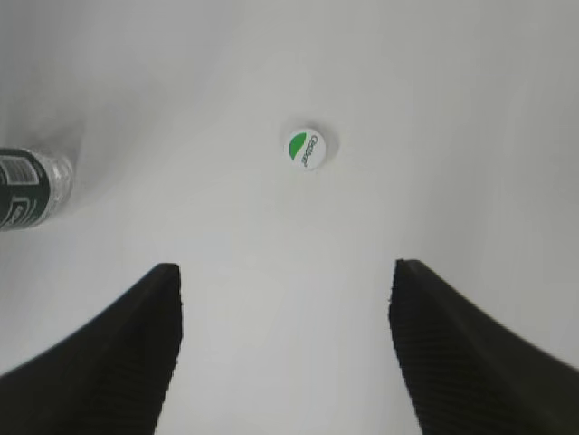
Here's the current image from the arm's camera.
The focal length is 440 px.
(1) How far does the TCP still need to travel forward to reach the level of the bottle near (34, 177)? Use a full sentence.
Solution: The approach-axis offset between the TCP and the bottle near (34, 177) is 18 cm.
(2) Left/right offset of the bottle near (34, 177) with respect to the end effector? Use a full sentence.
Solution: In the left-right direction, the bottle near (34, 177) is displaced from the claw by 16 cm left.
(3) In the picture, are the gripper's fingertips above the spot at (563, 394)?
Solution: Yes.
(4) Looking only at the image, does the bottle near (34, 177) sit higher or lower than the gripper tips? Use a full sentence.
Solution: The bottle near (34, 177) is higher in the image.
